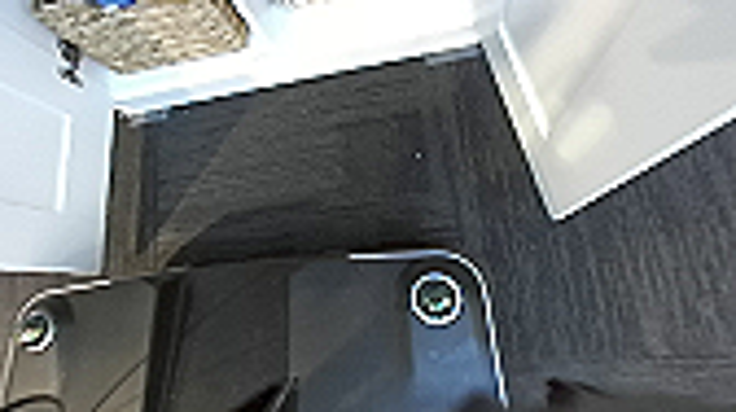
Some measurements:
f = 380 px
Operator: If I'm looking through this camera, how far away is the woven basket at column 142, row 32 (inches)?
Robot: 27.2 inches.
Operator: Which is closest to the camera between the spot at column 256, row 81 and the spot at column 527, row 260?
Robot: The spot at column 527, row 260.
Operator: What's the distance from my viewpoint to the spot at column 151, row 63 (inches)?
Robot: 30.7 inches.
Operator: Can you tell how far the spot at column 409, row 59 is from the camera (inches)?
Robot: 31.0 inches.
